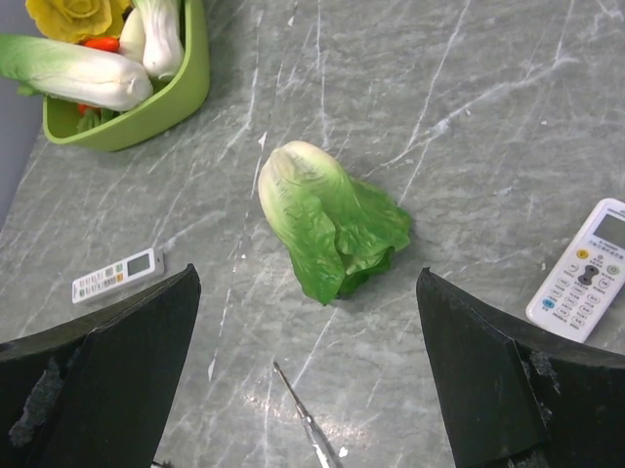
Question: In a mirror-image copy of this picture, where would the pale-stemmed green toy cabbage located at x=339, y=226 be relative to the white remote control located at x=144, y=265: right or left?
Answer: left

Question: Hand placement for shoving the white remote control away from the gripper: left or right side of it, from the camera's view?
Answer: right

